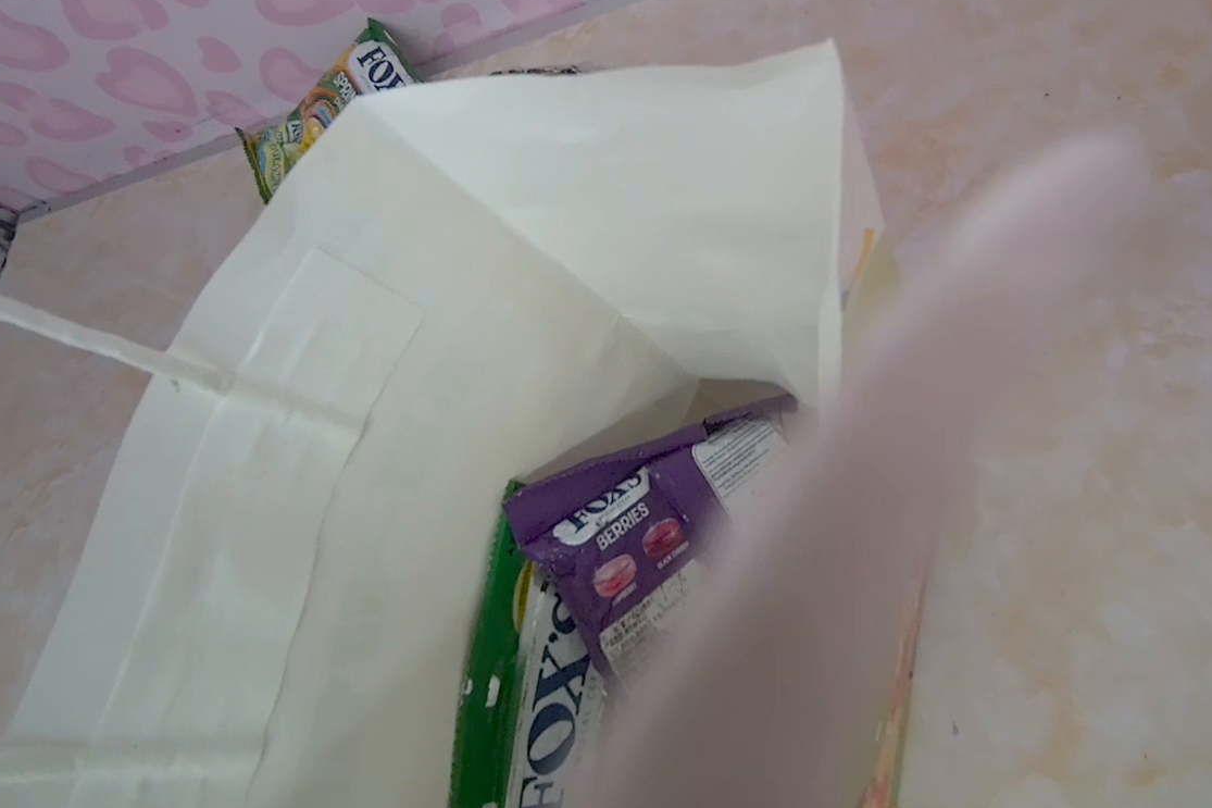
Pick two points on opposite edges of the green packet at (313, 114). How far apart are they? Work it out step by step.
True span ≈ 14.4 cm
Edges: (250, 166), (396, 48)
Apparent span = sqrt((396 - 250)^2 + (166 - 48)^2) = 188 px
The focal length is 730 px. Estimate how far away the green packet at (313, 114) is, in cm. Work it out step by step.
Depth = focal length * true span / apparent span = 730 * 14.4 / 188 = 55.9 cm
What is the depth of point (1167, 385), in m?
0.327
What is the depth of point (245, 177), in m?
0.610
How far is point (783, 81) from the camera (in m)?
0.150
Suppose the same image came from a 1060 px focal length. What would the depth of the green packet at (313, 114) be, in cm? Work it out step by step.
Depth = focal length * true span / apparent span = 1060 * 14.4 / 188 = 81.2 cm
